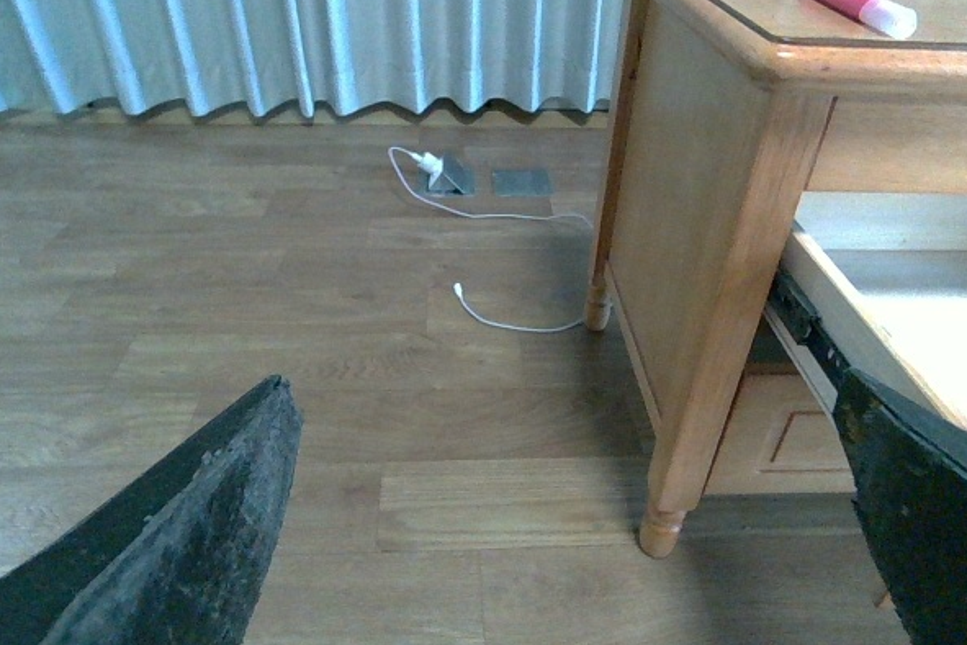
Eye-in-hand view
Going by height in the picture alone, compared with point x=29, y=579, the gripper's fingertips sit higher.
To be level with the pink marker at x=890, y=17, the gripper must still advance 30.6 centimetres.
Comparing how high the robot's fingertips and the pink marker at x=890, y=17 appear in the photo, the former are lower.
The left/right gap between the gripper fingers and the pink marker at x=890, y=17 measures 21.3 centimetres to the right.
